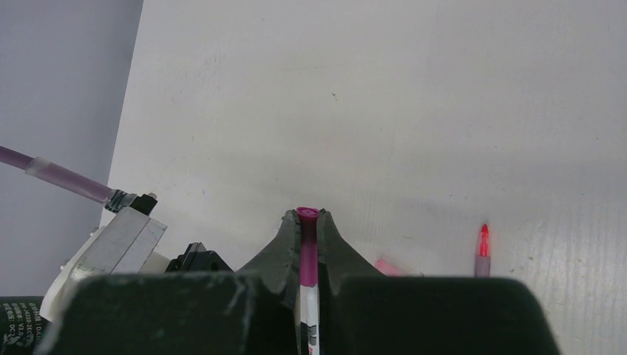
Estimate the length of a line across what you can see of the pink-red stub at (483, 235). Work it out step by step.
Physical size ~ 2.6 cm
Opposite edges: (483, 224), (483, 256)
Size in the image = 256 - 224 = 32 px
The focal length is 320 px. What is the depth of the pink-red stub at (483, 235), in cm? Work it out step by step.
Depth = focal length * physical size / size in the image = 320 * 2.6 / 32 = 26.0 cm
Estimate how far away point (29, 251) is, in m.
0.607
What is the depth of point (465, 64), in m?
0.290
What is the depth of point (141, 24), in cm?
63.2
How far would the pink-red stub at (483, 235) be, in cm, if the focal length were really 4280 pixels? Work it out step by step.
Depth = focal length * physical size / size in the image = 4280 * 2.6 / 32 = 347.8 cm
